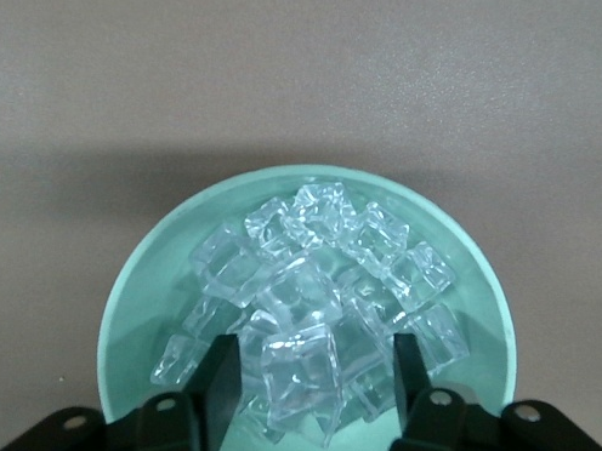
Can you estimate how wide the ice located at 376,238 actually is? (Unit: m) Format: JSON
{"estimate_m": 0.020}
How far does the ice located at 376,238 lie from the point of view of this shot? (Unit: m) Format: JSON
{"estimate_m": 0.168}
